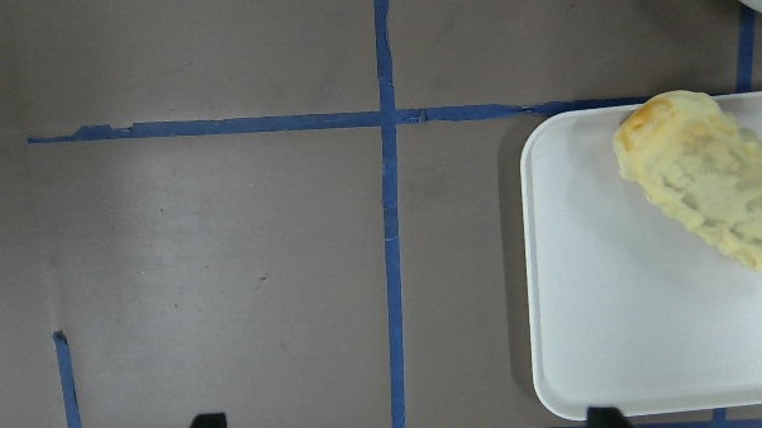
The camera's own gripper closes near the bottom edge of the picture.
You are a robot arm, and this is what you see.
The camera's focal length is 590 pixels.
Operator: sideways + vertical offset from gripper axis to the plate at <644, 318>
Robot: Right 19.1 centimeters and down 4.3 centimeters.
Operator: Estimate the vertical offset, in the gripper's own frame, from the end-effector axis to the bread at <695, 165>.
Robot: Up 6.7 centimeters.
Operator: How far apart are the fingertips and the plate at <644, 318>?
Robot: ~32.1 centimeters.
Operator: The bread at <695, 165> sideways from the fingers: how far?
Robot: Right 19.1 centimeters.
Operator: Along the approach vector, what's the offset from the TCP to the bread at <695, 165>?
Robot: ~20.0 centimeters.
